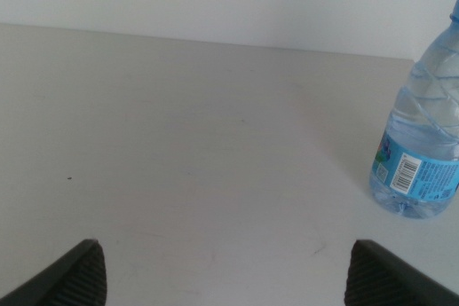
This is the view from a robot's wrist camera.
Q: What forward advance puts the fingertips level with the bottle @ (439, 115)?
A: 17.2 centimeters
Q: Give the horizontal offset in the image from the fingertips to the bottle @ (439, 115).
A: 15.2 centimeters to the right
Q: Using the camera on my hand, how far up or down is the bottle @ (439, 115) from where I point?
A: 0.3 centimeters up
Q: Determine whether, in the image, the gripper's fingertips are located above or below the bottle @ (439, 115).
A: below
